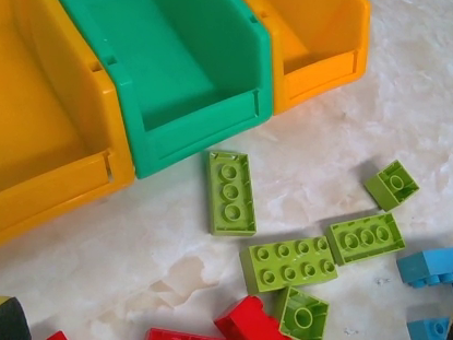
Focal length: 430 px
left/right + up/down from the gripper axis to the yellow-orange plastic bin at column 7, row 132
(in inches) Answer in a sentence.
Shift 6.1 inches left and 1.4 inches down.
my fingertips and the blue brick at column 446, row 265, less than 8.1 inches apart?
Nope
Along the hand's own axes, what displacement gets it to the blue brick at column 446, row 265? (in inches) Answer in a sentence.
Move 6.5 inches right, 5.6 inches down and 7.6 inches forward.
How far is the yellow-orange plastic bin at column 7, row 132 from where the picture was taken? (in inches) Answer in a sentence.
It's 11.4 inches away.
